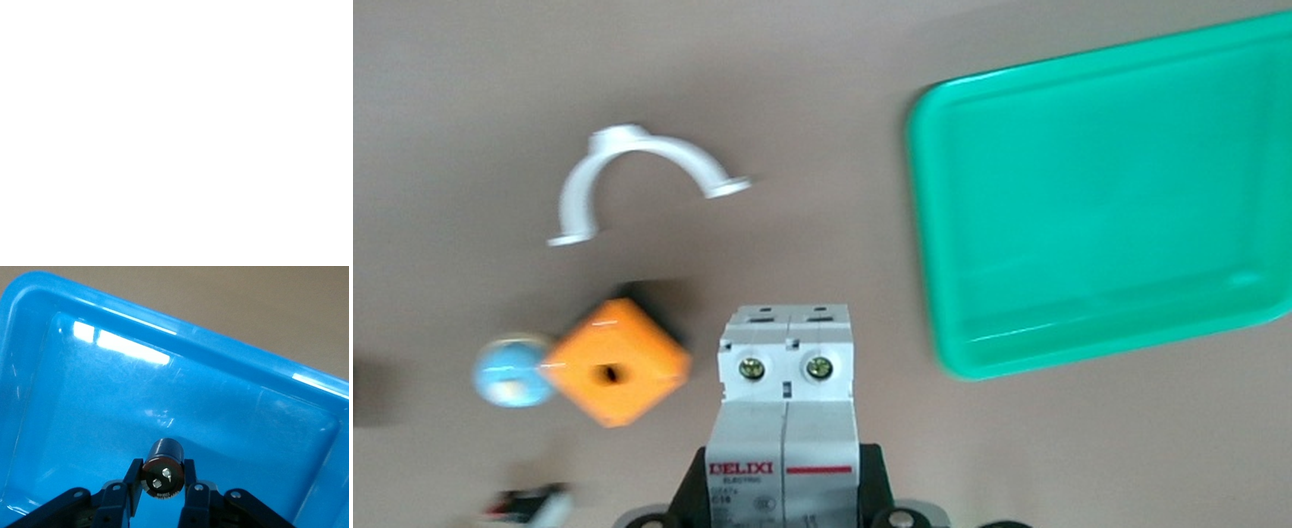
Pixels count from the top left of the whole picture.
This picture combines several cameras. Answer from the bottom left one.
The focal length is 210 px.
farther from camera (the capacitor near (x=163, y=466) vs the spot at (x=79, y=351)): the spot at (x=79, y=351)
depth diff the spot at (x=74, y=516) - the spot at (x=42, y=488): -11.8cm
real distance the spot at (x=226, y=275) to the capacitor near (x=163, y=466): 16.6cm
